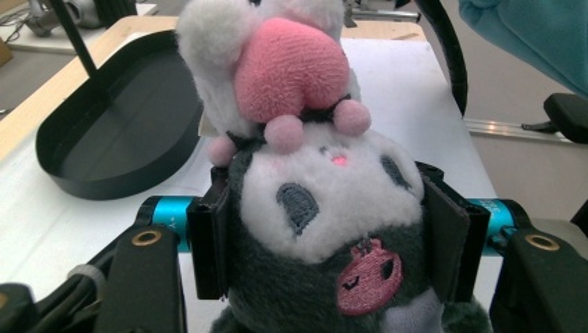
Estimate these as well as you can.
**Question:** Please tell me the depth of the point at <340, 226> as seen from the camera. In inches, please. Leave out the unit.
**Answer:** 2.3

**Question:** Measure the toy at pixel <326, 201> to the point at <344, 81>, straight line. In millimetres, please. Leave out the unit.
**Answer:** 27

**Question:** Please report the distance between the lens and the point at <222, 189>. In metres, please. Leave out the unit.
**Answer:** 0.075

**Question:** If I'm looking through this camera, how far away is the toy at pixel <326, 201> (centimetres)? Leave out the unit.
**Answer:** 5.9

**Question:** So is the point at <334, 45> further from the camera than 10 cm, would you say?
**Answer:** No.

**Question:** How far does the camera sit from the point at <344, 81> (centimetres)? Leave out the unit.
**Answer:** 6.7

